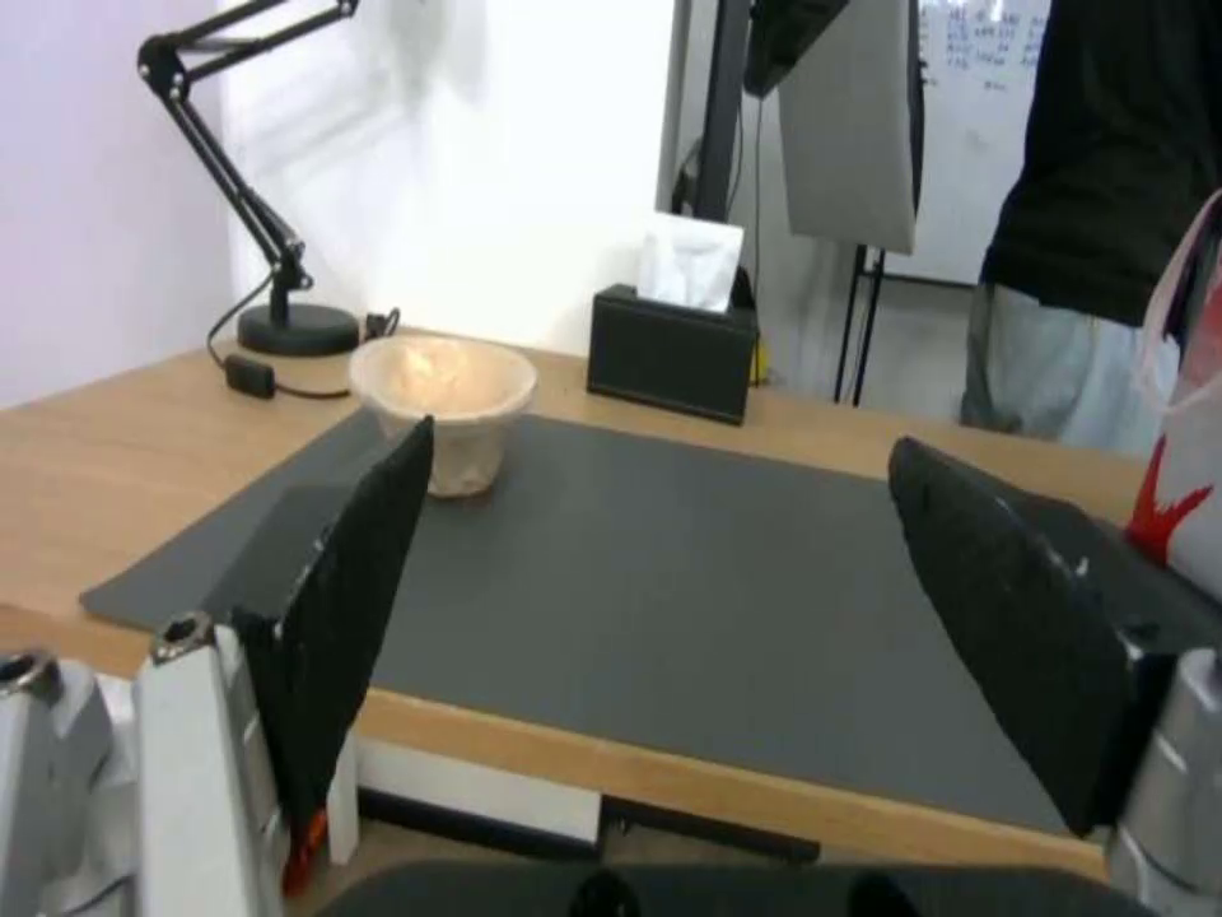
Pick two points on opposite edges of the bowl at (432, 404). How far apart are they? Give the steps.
Physical span ~ 13.9 cm
Opposite edges: (349, 366), (504, 437)
Span in the image = sqrt((504 - 349)**2 + (437 - 366)**2) = 170 px
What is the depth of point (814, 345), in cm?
302.1
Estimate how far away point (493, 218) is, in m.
0.93
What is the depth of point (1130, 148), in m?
1.13
